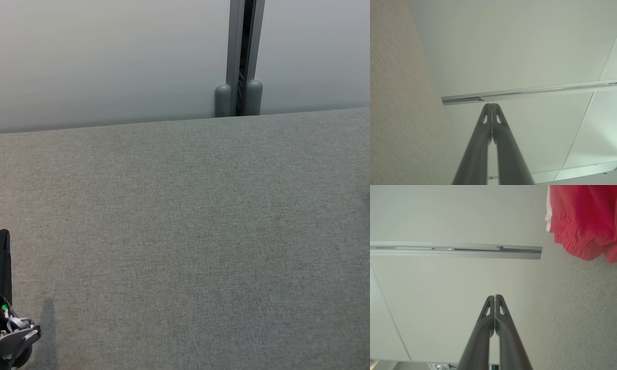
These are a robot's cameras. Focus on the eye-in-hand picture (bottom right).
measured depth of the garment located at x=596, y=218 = 5.1 inches
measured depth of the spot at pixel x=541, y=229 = 26.6 inches
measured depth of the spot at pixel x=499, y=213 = 25.8 inches
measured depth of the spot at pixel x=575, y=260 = 8.8 inches
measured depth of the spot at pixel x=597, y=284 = 6.7 inches
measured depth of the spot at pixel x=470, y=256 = 29.1 inches
